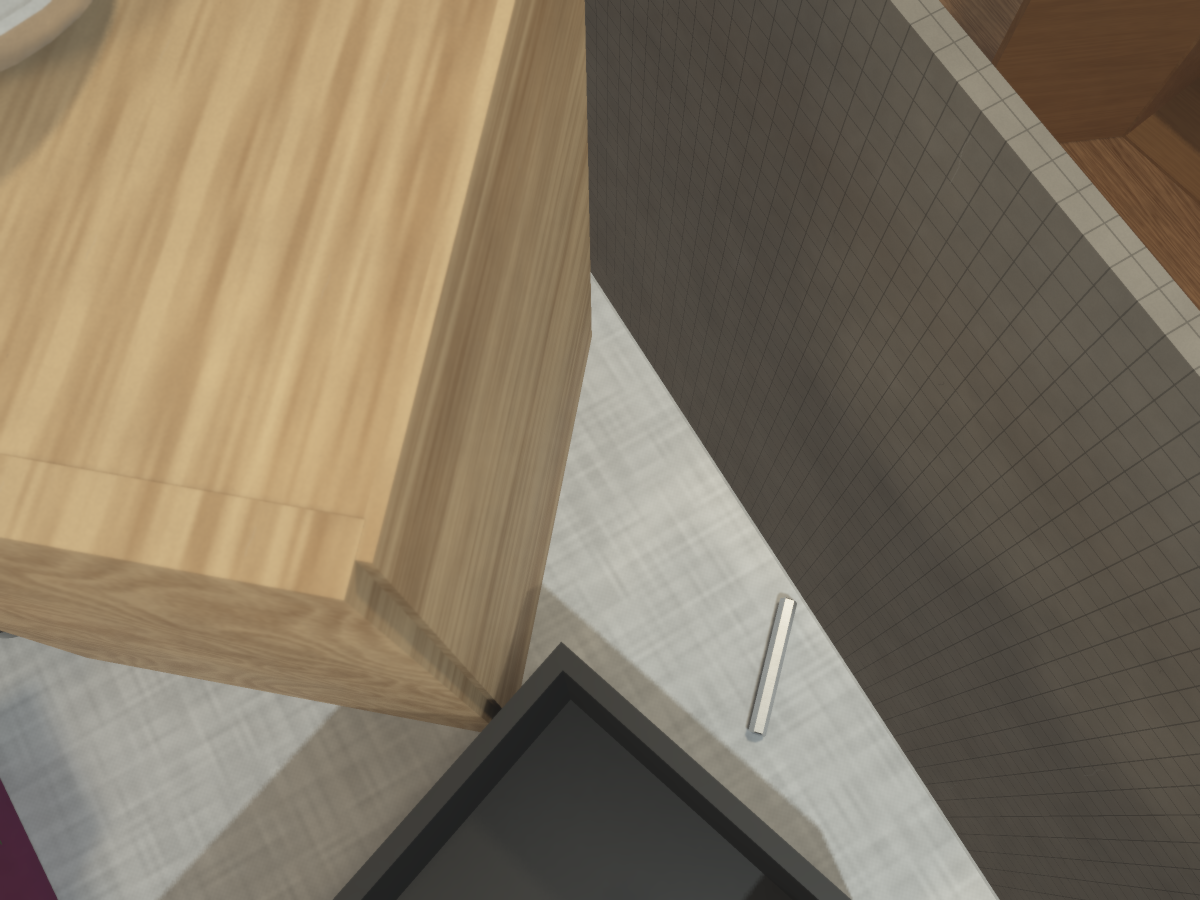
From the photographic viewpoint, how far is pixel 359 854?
545mm

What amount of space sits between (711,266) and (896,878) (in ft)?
1.789

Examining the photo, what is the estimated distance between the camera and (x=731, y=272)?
0.904 meters

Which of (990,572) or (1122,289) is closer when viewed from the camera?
(1122,289)

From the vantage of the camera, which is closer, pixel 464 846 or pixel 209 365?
pixel 209 365

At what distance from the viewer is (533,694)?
17.81 inches

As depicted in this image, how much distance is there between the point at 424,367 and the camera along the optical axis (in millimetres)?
232

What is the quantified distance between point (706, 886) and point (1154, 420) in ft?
1.006

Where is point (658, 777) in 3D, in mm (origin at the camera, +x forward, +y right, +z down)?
(545, 29, 163)

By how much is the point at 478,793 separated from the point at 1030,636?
0.416 m

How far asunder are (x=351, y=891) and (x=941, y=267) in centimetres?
43.4

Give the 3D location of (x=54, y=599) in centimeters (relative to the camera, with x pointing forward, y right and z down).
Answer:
(31.6, -15.7, 4.3)

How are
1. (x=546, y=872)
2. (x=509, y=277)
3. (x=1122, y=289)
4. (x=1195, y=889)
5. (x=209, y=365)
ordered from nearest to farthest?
(x=209, y=365) → (x=509, y=277) → (x=1122, y=289) → (x=546, y=872) → (x=1195, y=889)

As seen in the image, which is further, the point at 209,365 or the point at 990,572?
the point at 990,572

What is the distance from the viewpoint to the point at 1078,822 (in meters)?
0.825

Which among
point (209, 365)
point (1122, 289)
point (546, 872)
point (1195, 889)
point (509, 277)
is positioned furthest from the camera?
point (1195, 889)

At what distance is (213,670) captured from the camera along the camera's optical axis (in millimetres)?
486

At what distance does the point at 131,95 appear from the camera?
0.826 ft

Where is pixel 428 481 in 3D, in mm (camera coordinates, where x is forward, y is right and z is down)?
(256, -40, 7)

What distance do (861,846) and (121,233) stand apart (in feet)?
1.498

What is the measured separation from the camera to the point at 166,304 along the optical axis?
235mm

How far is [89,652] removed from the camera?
528 millimetres

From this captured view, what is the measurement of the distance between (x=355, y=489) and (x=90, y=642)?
0.979 feet
